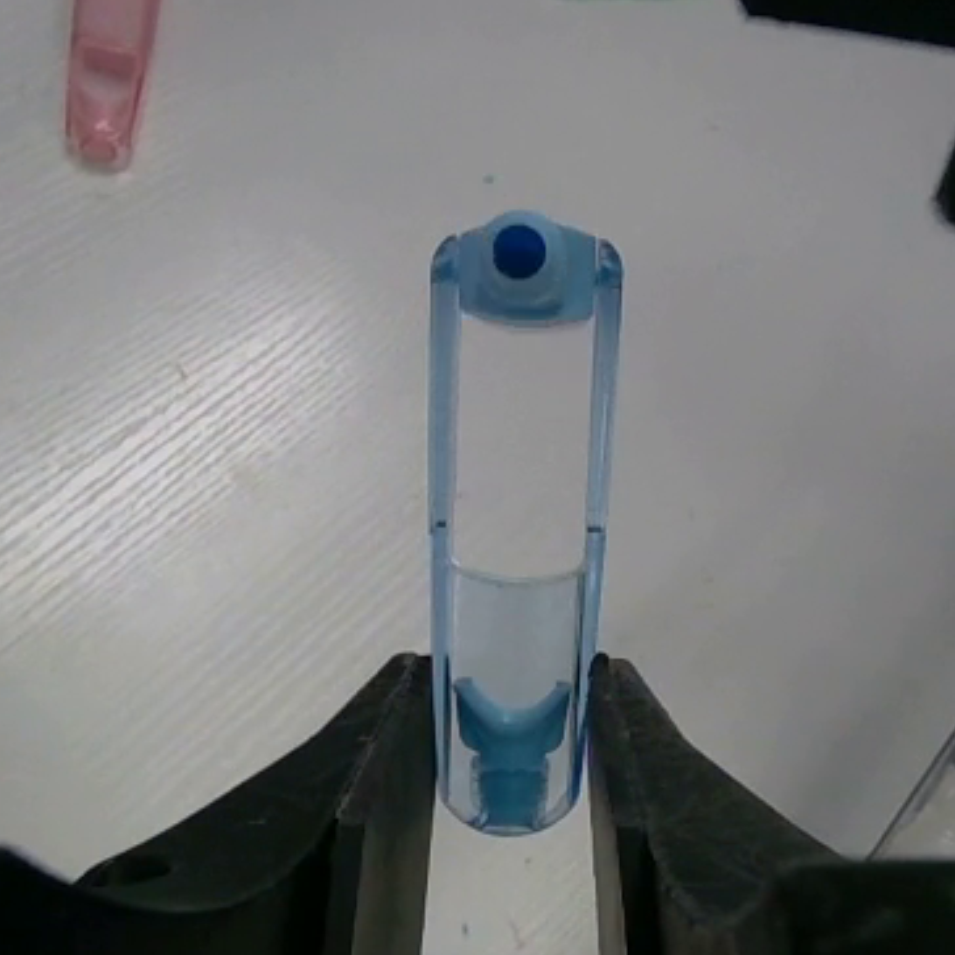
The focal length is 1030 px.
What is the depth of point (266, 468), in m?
0.331
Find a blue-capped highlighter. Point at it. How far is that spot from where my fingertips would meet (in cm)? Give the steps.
Where the fingertips would meet: at (512, 677), depth ≈ 14.9 cm
Blue-capped highlighter: at (512, 641), depth ≈ 14.0 cm
Forward = object depth − fingertip depth = 14.0 − 14.9 = -0.9 cm
Right of the fingertips ≈ 0.0 cm
Down from the fingertips ≈ -0.6 cm
Total distance = √(forward² + right² + down²) = √((-0.9)² + 0.0² + (-0.6)²) = 1.1 cm
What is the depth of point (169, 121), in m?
0.352
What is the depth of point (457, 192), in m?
0.387
